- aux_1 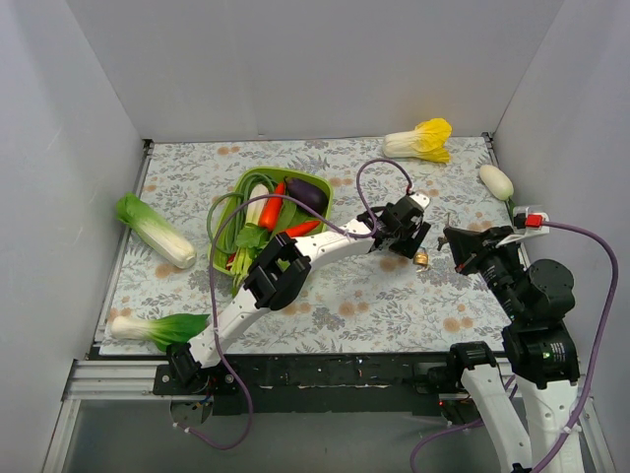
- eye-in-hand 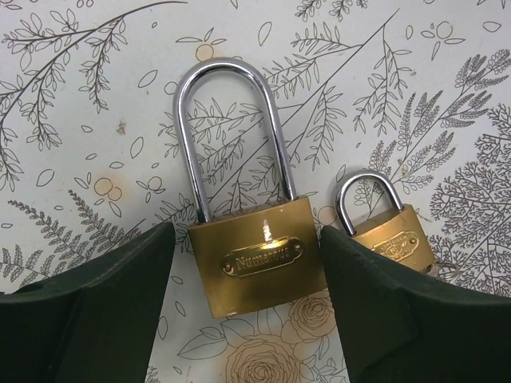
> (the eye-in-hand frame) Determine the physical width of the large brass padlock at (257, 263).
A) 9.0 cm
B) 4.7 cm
B) 4.7 cm
